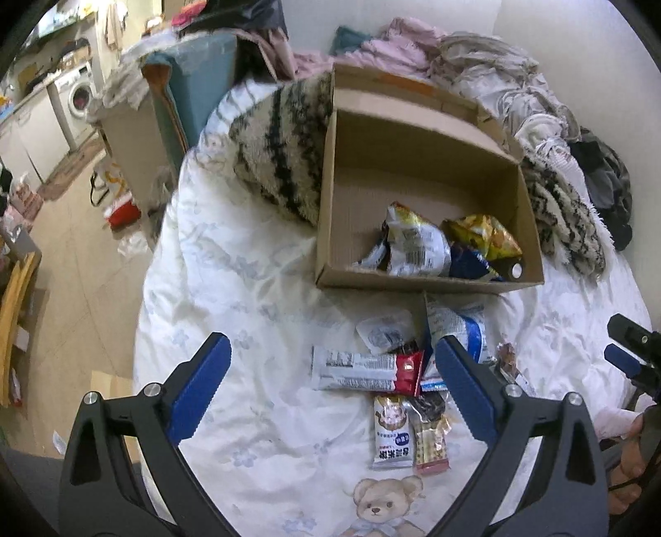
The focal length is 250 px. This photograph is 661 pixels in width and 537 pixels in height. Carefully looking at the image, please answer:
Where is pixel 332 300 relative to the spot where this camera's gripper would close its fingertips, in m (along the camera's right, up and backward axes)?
(0.001, -0.005, -0.151)

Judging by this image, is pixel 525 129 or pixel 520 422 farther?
pixel 525 129

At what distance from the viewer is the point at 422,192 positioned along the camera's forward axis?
0.356 metres

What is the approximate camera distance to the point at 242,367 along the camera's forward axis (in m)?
0.227

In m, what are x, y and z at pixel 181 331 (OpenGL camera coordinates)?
(-0.164, -0.072, -0.236)

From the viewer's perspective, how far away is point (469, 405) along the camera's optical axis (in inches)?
2.69

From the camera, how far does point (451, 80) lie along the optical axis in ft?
3.044

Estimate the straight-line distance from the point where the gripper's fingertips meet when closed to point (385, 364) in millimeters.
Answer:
120

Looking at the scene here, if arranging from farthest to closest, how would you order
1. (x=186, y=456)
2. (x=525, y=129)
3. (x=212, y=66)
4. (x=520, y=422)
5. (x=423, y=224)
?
(x=525, y=129)
(x=212, y=66)
(x=423, y=224)
(x=186, y=456)
(x=520, y=422)

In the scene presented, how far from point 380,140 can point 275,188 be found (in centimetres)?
14.7

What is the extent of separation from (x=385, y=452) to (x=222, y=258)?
278mm

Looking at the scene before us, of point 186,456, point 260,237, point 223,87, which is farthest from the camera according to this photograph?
point 223,87

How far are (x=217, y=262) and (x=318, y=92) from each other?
281mm

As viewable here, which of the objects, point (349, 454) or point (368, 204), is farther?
point (368, 204)

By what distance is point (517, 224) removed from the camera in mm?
295

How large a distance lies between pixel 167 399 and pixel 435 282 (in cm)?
22.6

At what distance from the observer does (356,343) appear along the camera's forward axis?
258 millimetres

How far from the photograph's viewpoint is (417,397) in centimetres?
21.8

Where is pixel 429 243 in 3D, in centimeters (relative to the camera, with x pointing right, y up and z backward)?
(10.8, 2.4, -26.9)

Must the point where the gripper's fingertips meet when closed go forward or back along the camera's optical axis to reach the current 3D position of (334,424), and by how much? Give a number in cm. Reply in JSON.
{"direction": "forward", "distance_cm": 7.8}

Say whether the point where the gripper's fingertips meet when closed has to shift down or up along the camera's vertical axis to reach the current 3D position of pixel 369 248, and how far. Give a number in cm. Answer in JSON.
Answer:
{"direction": "up", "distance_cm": 5.6}

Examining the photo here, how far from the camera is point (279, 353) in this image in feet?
0.789

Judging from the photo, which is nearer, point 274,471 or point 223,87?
point 274,471

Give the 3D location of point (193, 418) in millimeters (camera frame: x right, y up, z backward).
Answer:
(-46, -51, -64)

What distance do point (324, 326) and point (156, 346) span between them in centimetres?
19.2

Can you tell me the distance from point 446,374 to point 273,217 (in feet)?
0.989

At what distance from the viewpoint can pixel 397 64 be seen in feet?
3.329
